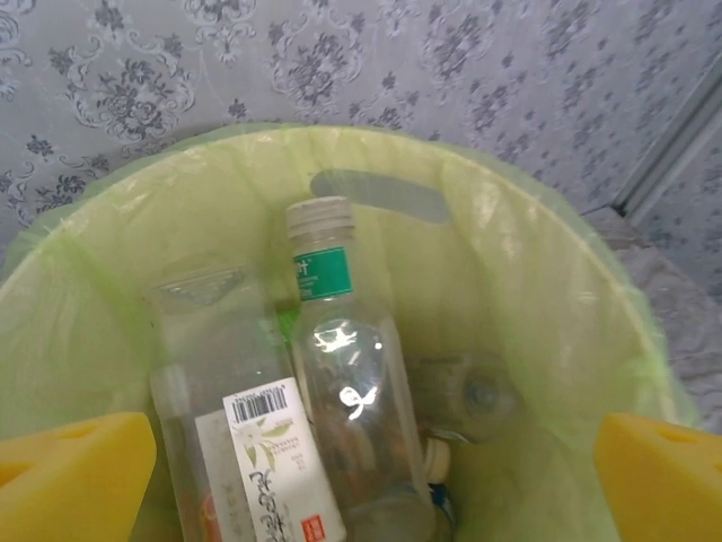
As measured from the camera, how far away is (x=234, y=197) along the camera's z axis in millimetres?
254

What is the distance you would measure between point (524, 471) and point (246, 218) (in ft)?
0.720

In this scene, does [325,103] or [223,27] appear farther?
[325,103]

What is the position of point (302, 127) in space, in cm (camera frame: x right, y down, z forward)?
(-3.5, -8.0, 24.5)

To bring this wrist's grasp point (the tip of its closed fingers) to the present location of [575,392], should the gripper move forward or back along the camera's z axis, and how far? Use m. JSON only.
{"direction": "forward", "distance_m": 0.111}

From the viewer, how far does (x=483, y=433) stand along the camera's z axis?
0.257 meters

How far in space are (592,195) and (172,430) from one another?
2.145 ft

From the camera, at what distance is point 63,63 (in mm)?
228

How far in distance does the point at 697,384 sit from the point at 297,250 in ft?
1.719

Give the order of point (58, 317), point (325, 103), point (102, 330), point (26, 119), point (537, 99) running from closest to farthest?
point (58, 317), point (102, 330), point (26, 119), point (325, 103), point (537, 99)

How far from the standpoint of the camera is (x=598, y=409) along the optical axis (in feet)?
0.622

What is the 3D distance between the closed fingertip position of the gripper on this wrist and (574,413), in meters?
0.150

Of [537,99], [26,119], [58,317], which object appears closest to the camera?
[58,317]

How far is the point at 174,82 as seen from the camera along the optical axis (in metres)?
0.261

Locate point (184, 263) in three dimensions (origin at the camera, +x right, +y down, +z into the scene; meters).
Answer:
(-0.109, -0.005, 0.263)

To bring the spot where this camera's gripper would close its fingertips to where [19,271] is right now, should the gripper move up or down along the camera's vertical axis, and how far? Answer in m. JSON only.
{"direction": "up", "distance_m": 0.035}

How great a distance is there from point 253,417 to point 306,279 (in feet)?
0.264

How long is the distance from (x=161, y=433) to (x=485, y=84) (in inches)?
14.31

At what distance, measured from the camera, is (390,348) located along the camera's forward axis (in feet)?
0.859

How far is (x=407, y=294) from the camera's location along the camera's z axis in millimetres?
333

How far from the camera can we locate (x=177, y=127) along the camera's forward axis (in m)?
0.283

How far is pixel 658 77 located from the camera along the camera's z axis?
19.80 inches

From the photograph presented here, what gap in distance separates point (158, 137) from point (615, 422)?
0.955ft

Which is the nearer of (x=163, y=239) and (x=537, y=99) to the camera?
(x=163, y=239)

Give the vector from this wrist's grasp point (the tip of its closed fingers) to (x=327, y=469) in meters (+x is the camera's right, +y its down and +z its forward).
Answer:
(-0.023, 0.075, 0.152)

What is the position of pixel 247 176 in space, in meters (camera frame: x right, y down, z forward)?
(-0.067, -0.054, 0.249)

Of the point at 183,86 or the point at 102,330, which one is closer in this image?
the point at 102,330
